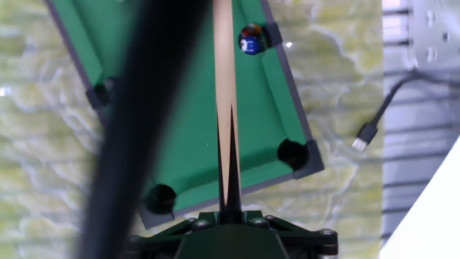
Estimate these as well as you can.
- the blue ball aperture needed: 1.0 inches.
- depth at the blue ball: 15.5 inches.
